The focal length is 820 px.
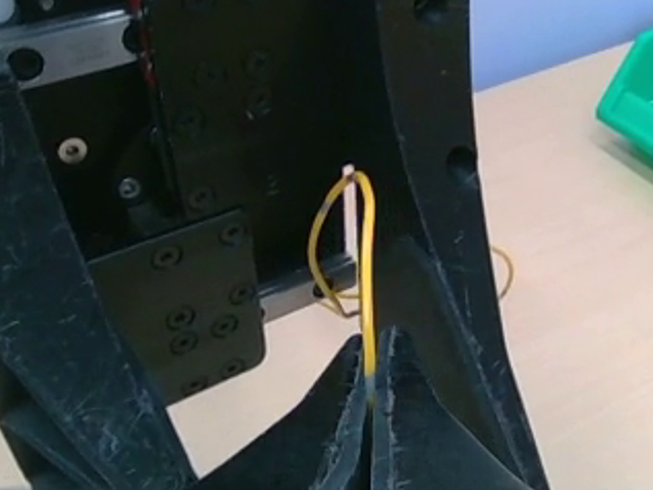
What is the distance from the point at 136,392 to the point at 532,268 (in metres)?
0.399

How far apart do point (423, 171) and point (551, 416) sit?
287mm

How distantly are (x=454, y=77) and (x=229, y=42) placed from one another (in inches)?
1.71

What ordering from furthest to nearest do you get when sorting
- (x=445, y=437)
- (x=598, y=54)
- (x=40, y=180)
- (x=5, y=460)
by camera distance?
(x=598, y=54)
(x=5, y=460)
(x=40, y=180)
(x=445, y=437)

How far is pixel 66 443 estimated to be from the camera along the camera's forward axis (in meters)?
0.148

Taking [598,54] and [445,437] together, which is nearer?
[445,437]

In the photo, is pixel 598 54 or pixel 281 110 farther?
pixel 598 54

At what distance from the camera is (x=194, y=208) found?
0.168m

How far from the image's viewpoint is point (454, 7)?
154 mm

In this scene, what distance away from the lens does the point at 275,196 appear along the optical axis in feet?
0.585

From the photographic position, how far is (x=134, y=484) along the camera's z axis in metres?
0.135

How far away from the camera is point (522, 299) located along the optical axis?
48.3 centimetres

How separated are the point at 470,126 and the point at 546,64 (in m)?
0.665

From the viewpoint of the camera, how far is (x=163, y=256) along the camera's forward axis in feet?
0.558

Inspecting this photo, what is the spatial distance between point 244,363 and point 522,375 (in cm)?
26.9

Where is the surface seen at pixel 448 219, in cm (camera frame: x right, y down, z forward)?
(2.4, -0.5, 16.0)

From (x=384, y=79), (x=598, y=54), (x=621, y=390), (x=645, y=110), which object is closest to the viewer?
(x=384, y=79)

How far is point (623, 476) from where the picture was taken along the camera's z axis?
0.371 meters

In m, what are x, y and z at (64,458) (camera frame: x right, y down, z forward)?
(-0.044, 0.036, 0.142)

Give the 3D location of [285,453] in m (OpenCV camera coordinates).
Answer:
(-0.004, 0.023, 0.090)

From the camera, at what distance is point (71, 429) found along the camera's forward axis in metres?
0.135

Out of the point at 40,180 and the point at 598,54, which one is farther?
the point at 598,54

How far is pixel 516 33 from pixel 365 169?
0.635m
